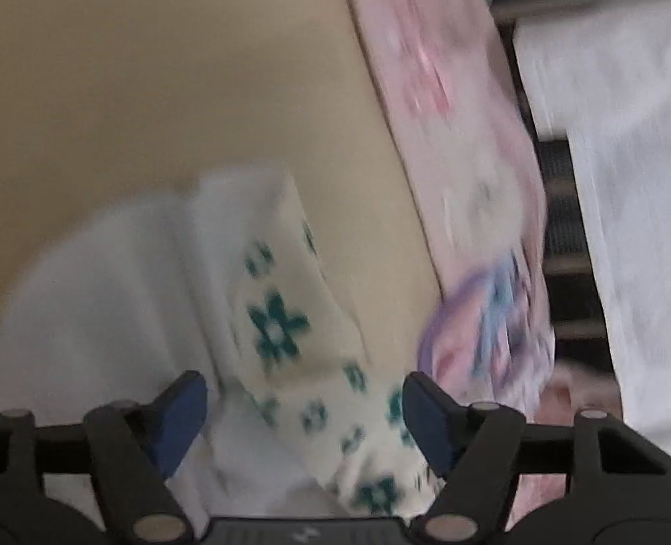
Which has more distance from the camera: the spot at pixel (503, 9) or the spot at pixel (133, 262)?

the spot at pixel (503, 9)

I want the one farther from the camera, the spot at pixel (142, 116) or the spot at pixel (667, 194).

the spot at pixel (667, 194)

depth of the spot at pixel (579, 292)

about 74.9cm

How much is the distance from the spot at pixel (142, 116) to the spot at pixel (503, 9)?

about 58.6cm

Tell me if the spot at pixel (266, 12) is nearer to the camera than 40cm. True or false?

true

